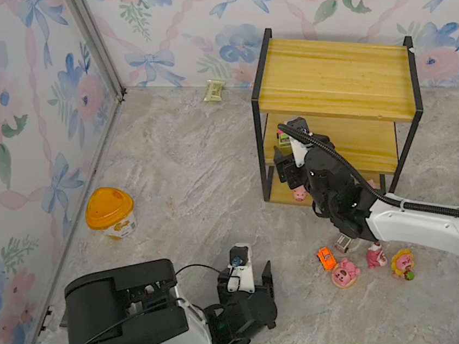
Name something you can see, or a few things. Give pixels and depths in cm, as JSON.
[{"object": "wooden three-tier shelf", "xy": [367, 97], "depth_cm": 74.6}, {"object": "pink bear sunflower toy", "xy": [403, 263], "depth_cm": 84.7}, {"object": "orange lid plastic jar", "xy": [109, 210], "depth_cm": 85.4}, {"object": "orange toy truck", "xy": [324, 256], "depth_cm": 88.4}, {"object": "small green packet", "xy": [213, 93], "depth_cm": 119.9}, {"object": "pink bear cream toy", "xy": [376, 257], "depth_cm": 86.2}]
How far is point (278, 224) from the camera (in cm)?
95.7
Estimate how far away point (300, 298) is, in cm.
85.5
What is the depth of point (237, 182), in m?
1.025
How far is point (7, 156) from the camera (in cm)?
77.3
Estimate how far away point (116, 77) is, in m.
1.206
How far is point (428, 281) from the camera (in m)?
0.875
